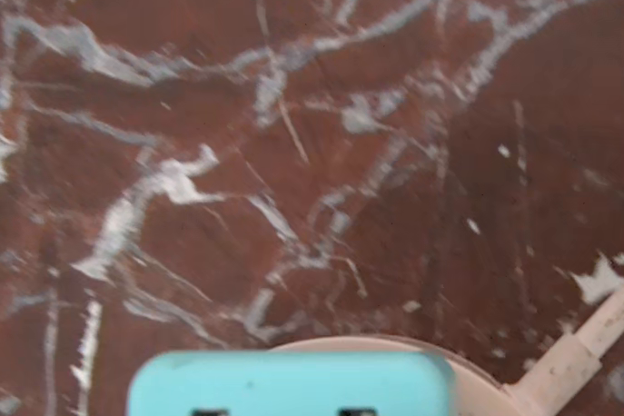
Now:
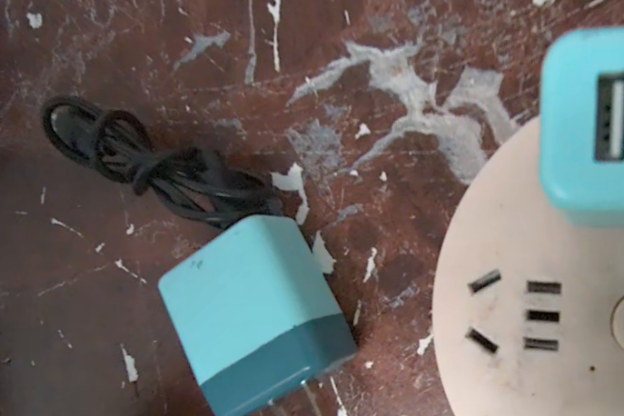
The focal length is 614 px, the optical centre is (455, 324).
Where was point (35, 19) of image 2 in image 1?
out of view
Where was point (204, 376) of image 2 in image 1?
out of view
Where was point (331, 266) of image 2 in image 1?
out of view
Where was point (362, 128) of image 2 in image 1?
out of view
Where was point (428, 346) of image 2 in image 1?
out of view
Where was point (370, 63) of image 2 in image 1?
out of view
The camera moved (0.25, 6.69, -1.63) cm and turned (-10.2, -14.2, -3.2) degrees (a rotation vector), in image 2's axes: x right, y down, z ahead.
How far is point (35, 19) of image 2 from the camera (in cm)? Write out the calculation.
Match in image 1: out of view, so can't triangulate
Estimated depth ≈ 20.7 cm
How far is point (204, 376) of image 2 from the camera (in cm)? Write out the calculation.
Match in image 1: out of view, so can't triangulate
Estimated depth ≈ 17.6 cm
